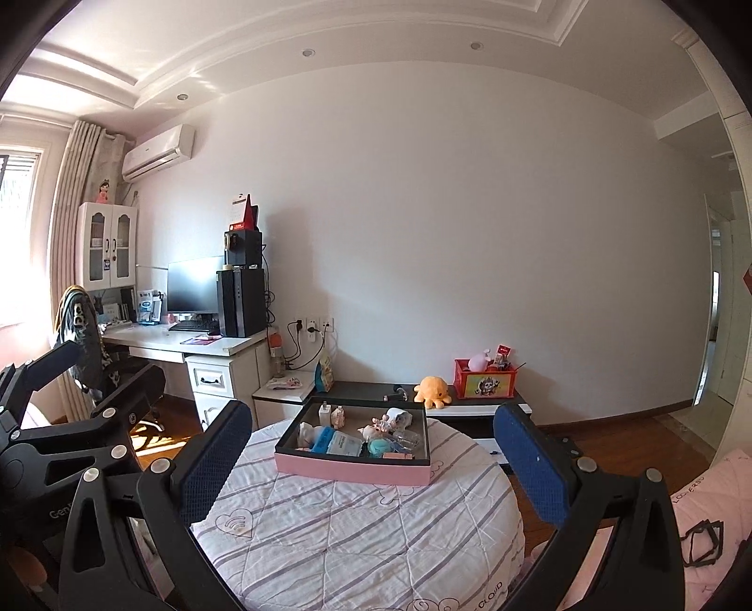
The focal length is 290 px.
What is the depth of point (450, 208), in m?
1.566
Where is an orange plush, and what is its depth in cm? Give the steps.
Location: (432, 391)
Opposite edges: (416, 392), (448, 392)
Apparent size = 448 - 416 = 32 px
Actual size ≈ 16.7 cm
Distance = focal length · actual size / apparent size = 290 · 16.7 / 32 = 151.3 cm
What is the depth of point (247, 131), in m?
1.624
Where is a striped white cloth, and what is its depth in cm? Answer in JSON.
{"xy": [288, 542], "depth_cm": 31.3}
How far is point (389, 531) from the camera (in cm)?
34.5
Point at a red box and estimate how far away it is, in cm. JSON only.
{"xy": [489, 385], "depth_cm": 146.6}
